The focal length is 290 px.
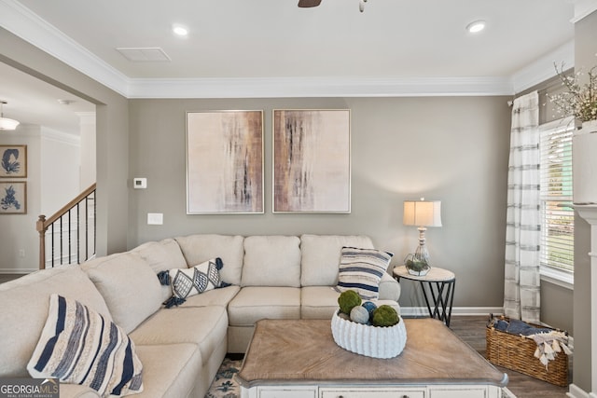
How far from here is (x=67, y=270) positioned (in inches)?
64.7

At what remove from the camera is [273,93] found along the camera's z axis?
10.9 feet

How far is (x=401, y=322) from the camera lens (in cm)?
163

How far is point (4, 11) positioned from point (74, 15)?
387 mm

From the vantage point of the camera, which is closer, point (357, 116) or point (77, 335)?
point (77, 335)

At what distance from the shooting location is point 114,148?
3176mm

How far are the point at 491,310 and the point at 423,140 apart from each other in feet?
6.88

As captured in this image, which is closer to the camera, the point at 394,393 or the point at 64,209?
the point at 394,393

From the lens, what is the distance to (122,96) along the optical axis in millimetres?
3293

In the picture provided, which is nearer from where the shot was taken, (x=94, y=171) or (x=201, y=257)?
(x=201, y=257)

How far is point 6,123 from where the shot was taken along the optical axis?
3926 millimetres

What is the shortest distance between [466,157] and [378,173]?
1029 millimetres

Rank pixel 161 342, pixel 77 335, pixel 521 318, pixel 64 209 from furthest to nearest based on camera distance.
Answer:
pixel 64 209 > pixel 521 318 > pixel 161 342 > pixel 77 335

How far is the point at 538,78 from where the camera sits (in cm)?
295

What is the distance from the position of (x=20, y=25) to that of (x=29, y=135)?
13.8 feet

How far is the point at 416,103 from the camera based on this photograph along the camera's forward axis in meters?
3.34

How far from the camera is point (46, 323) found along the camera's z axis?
121cm

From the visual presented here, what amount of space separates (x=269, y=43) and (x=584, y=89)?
228cm

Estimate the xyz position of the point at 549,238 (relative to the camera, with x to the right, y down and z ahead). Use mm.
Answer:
(2525, 394, 2920)

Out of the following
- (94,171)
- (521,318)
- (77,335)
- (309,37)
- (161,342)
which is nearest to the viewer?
(77,335)

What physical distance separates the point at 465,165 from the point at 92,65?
4023 mm

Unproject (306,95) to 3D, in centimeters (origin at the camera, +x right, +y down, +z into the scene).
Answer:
(9, -119, 333)

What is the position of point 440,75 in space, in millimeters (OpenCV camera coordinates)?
(1560, -1350, 3188)
